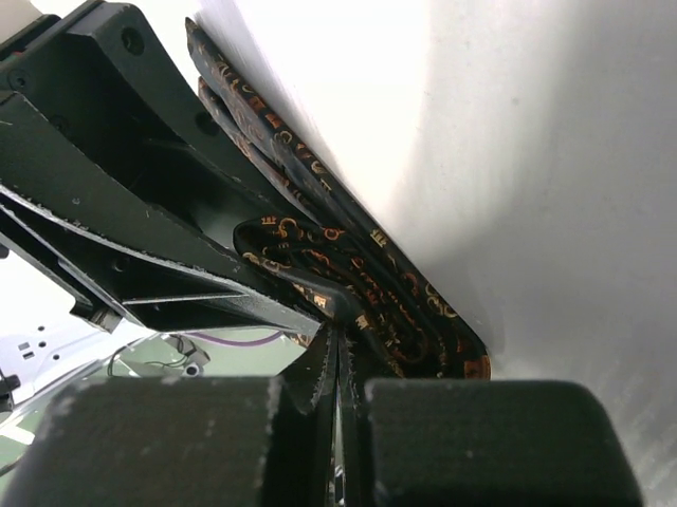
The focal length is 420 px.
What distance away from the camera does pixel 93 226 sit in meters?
0.115

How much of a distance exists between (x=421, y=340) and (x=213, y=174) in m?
0.096

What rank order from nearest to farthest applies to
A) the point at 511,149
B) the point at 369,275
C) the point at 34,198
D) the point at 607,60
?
the point at 607,60 → the point at 511,149 → the point at 34,198 → the point at 369,275

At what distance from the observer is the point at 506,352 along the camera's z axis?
0.408ft

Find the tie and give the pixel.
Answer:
(402, 307)

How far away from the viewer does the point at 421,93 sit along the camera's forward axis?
82 millimetres

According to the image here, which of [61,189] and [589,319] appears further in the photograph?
[61,189]

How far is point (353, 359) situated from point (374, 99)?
64mm

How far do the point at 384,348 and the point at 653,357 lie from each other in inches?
2.82

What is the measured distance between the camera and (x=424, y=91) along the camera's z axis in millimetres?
81

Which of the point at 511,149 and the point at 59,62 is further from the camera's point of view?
the point at 59,62

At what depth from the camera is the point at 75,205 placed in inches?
4.43

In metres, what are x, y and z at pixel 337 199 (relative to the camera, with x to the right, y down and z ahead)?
(-0.002, -0.026, 0.152)

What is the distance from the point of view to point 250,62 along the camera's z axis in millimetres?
164

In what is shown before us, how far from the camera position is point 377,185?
5.18 inches

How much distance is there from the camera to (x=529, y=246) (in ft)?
0.268

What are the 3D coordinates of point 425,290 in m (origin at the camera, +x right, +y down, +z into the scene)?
(0.026, 0.007, 0.128)

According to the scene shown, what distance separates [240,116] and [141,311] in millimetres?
88
